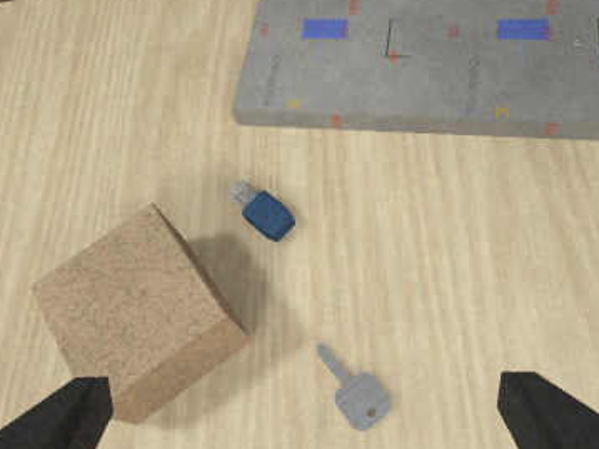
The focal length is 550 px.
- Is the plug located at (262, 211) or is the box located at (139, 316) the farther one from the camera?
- the plug
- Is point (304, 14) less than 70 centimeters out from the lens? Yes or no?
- yes
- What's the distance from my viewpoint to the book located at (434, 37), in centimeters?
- about 31.0 centimeters
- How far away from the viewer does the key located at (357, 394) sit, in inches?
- about 9.7 inches
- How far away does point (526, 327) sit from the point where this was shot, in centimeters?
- about 25.1 centimeters
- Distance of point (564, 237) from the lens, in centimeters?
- about 26.5 centimeters
